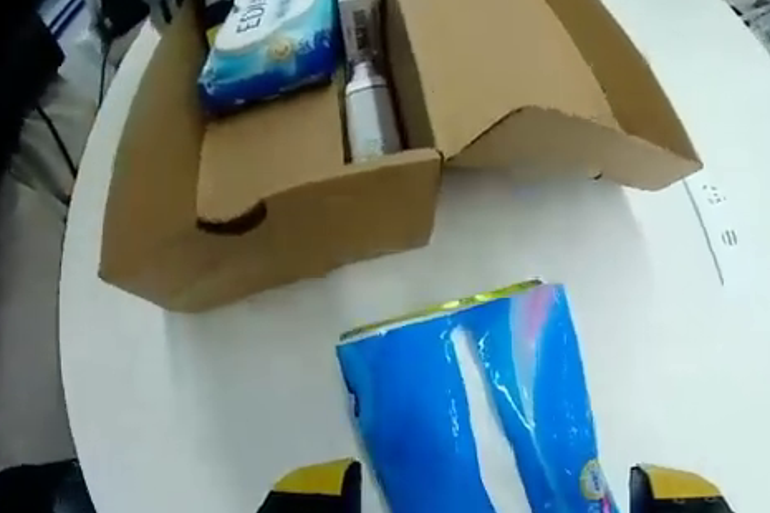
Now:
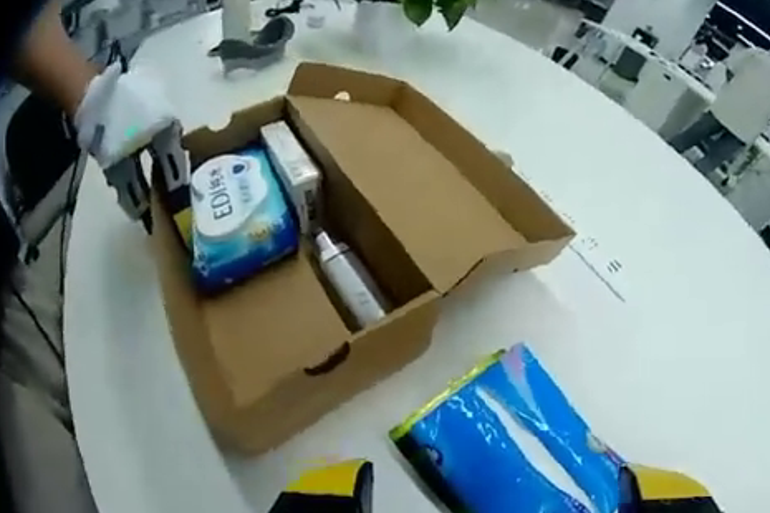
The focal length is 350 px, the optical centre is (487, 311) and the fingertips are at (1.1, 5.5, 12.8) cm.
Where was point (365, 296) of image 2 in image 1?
[375, 144]
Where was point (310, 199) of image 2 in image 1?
[361, 22]
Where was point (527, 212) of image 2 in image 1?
[638, 99]
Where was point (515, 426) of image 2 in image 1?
[486, 411]
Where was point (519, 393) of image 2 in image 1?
[514, 359]
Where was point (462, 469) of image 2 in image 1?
[386, 441]
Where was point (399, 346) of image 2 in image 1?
[376, 221]
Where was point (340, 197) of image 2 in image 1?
[392, 24]
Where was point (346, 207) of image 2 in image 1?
[394, 36]
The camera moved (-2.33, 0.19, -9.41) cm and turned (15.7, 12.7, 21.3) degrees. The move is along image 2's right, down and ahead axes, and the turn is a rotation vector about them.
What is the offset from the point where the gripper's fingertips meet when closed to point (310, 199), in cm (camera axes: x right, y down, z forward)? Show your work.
In image 1: (361, 22)
Lens distortion: too large to triangulate
Estimated depth ≈ 26.9 cm
Right of the camera ≈ -15.6 cm
Down from the camera ≈ -9.9 cm
Offset = (right, down, depth) - fingertips = (-15.6, -9.9, 26.9) - (1.1, 5.5, 12.8) = (-16.7, -15.4, 14.1) cm
Would the fingertips close on that exact spot? no
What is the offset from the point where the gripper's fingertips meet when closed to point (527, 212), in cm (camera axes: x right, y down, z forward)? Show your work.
In image 1: (638, 99)
Lens distortion: too large to triangulate
Estimated depth ≈ 32.4 cm
Right of the camera ≈ 3.8 cm
Down from the camera ≈ -9.5 cm
Offset = (right, down, depth) - fingertips = (3.8, -9.5, 32.4) - (1.1, 5.5, 12.8) = (2.7, -15.0, 19.6) cm
Would the fingertips close on that exact spot? no
